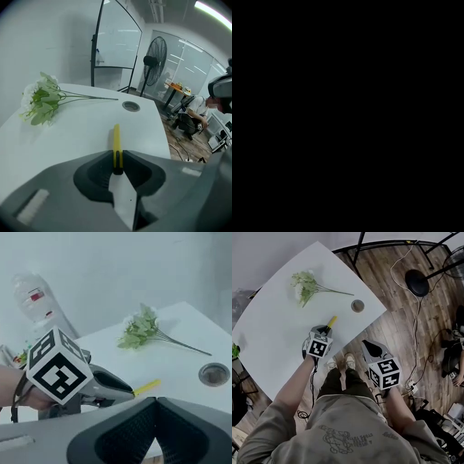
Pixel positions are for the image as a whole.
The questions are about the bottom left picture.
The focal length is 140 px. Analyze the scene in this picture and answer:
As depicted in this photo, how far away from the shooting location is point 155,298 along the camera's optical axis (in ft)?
3.28

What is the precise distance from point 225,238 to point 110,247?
2.642 ft

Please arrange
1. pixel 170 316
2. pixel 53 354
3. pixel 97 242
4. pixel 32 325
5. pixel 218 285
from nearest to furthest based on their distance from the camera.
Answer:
pixel 53 354 → pixel 170 316 → pixel 218 285 → pixel 97 242 → pixel 32 325

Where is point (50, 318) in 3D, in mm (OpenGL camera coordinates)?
(-651, 274, -1364)

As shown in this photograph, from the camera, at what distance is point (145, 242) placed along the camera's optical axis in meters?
0.77

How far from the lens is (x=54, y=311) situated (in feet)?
4.66

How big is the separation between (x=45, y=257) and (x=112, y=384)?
1.39m

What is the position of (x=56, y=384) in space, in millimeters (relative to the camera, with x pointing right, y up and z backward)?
(-81, -49, -194)

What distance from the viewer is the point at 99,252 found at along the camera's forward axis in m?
0.94

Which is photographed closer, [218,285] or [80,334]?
[218,285]

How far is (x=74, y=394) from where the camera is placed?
0.20m

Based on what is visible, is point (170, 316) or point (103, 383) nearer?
point (103, 383)

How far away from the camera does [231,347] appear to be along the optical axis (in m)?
0.26

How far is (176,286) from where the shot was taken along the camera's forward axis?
87.3 cm

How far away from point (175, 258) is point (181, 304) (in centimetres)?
43.5

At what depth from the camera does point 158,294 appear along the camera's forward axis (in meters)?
0.97

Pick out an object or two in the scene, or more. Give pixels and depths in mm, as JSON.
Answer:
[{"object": "knife", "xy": [145, 387], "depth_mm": 302}]

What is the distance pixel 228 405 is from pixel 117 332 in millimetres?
513
